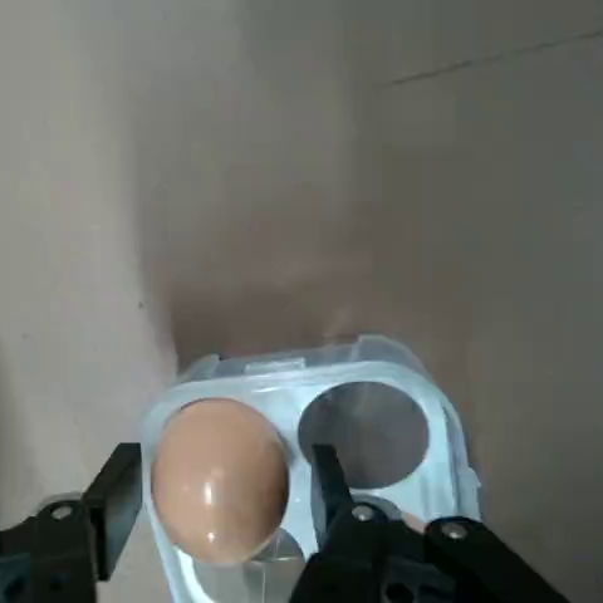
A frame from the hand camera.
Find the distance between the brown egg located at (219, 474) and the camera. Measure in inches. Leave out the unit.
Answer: 5.2
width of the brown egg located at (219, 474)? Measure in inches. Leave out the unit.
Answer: 1.5
